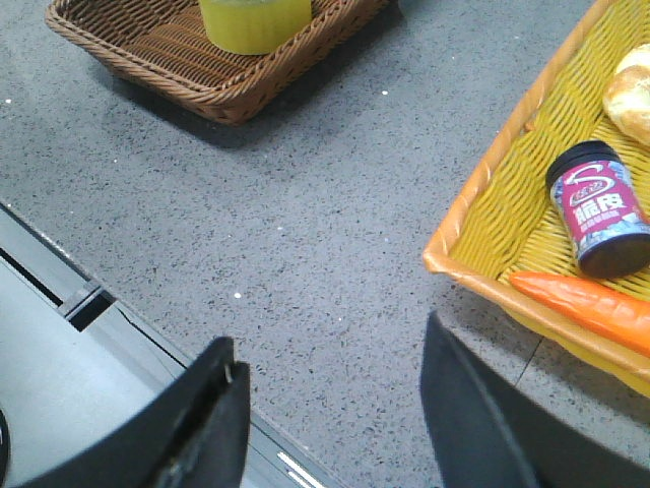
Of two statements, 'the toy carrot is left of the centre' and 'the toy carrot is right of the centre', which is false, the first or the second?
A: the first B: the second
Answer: A
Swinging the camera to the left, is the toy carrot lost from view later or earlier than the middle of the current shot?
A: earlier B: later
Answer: A
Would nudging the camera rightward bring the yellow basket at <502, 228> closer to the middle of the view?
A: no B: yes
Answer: B
